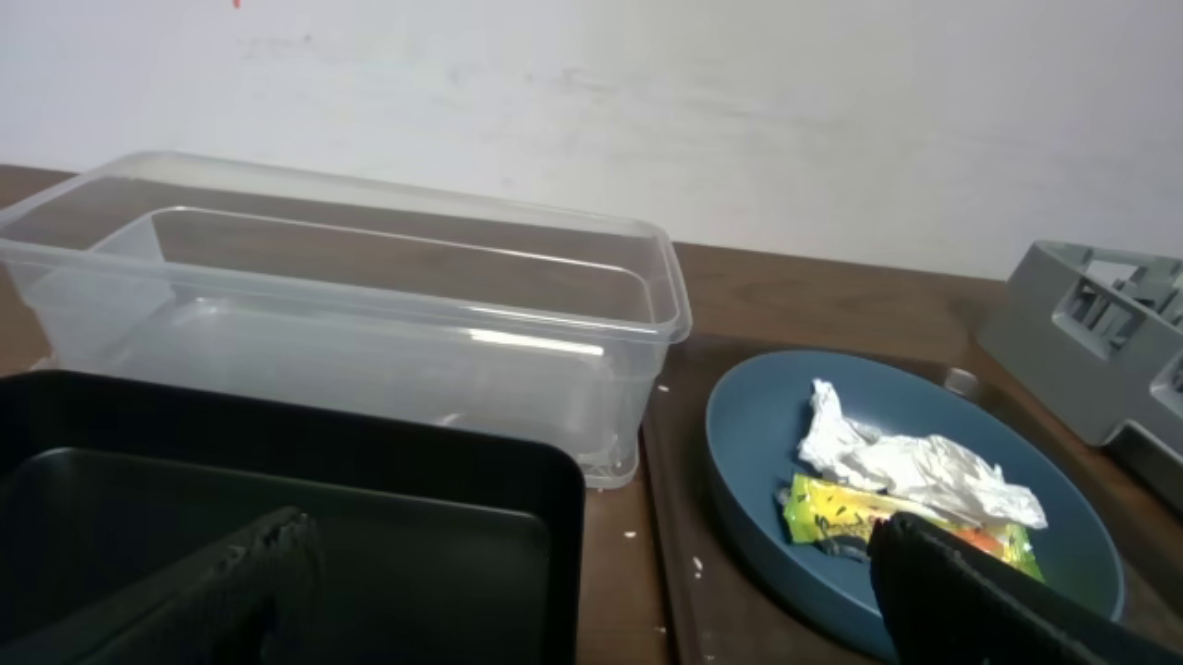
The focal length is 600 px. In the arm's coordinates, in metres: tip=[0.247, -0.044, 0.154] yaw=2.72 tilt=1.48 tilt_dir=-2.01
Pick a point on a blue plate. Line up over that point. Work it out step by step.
Blue plate: at (758, 409)
Where the gripper would land: below the image
Error right in the image ≈ 0.126 m
Error up in the image ≈ 0.225 m
Image right, in the arm's axes = (cos(yaw), sin(yaw)) = (cos(2.72), sin(2.72)) = (-0.912, 0.409)
Image up, in the arm's axes = (-sin(yaw), cos(yaw)) = (-0.409, -0.912)
Move = error right × image right + error up × image up = 0.126 × (-0.912, 0.409) + 0.225 × (-0.409, -0.912) = (-0.207, -0.154) m
New position = tip + move = (0.247, -0.044) + (-0.207, -0.154) = (0.040, -0.198) m
Length of the move = √((-0.207)² + (-0.154)²) = 0.258 m
Lined up before moving (within 0.02 m)? 0.258 ≥ 0.02, so no
